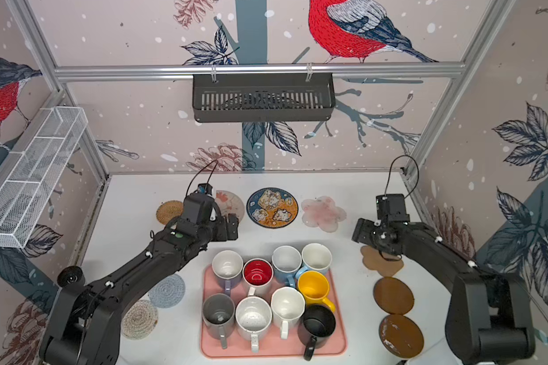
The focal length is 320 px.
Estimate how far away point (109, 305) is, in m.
0.447
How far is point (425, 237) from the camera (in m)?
0.621
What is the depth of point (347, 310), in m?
0.895
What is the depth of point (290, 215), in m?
1.103
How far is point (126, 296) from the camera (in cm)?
48.5
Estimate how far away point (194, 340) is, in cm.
83.6
